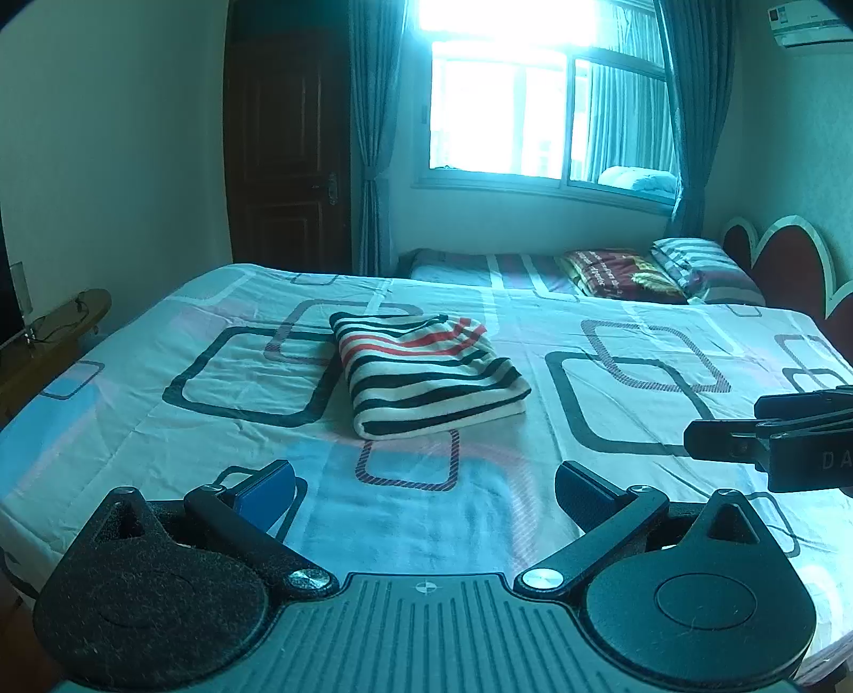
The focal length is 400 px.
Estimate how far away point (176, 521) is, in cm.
8.4
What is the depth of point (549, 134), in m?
1.97
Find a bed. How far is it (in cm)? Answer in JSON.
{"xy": [160, 448], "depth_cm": 40.3}
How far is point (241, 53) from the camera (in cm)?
157.0
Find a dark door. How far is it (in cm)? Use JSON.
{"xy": [288, 150], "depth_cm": 192.2}
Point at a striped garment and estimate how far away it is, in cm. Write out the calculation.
Location: (427, 373)
Edge pixels: (344, 380), (496, 355)
Size in pixels = sqrt((496 - 344)^2 + (380 - 355)^2) = 154 px
Real size: about 21.2 cm
Distance = focal length * real size / size in pixels = 400 * 21.2 / 154 = 55.1 cm
